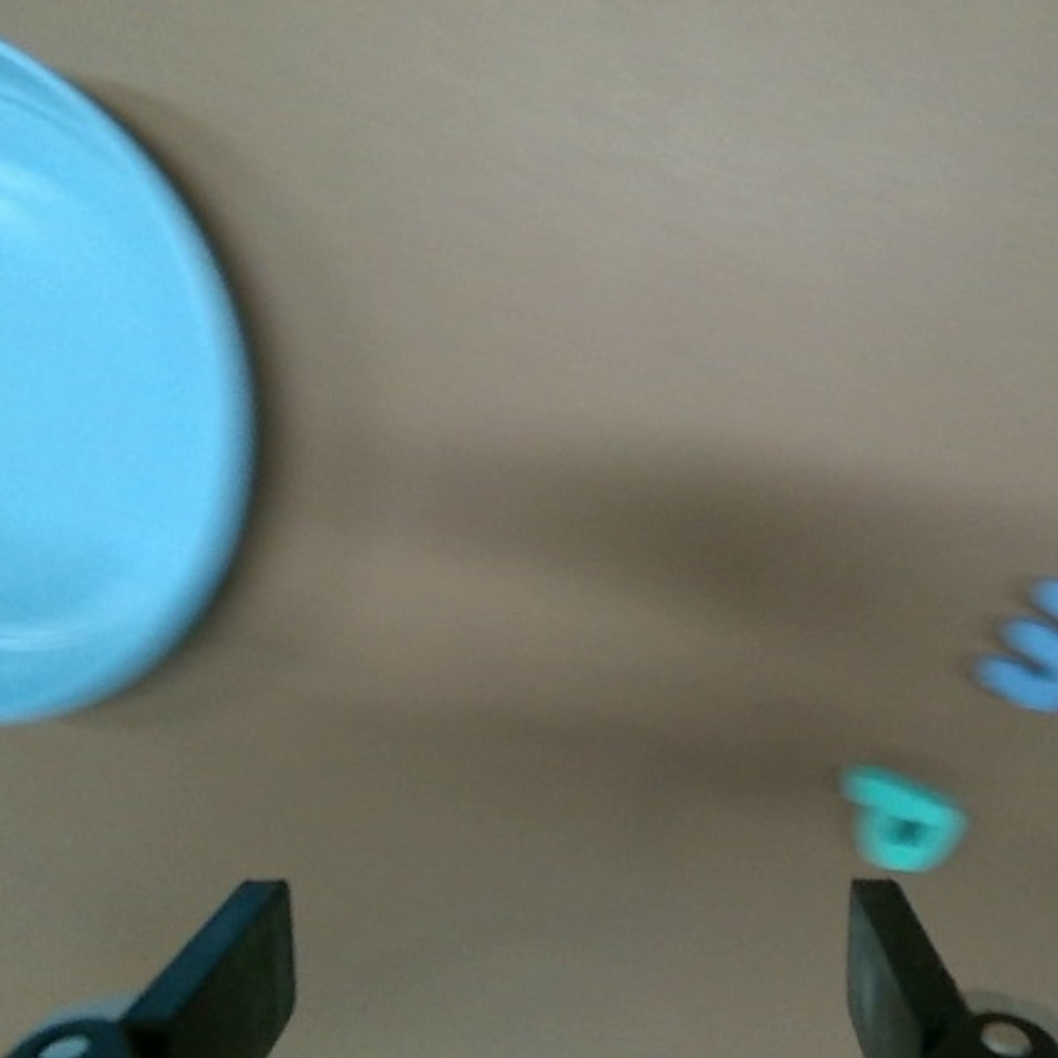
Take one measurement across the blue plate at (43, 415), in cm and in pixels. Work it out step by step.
True size ≈ 17.7 cm
Edges: (42, 68), (42, 714)
Apparent size = 714 − 68 = 646 px
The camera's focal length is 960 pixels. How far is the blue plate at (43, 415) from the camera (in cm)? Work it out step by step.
Distance from the camera = focal length × true size / apparent size = 960 × 17.7 / 646 = 26.3 cm
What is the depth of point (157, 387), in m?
0.272
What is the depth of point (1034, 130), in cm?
24.5
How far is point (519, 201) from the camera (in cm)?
26.1
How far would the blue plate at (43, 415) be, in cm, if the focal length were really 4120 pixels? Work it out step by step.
Distance from the camera = focal length × true size / apparent size = 4120 × 17.7 / 646 = 112.9 cm
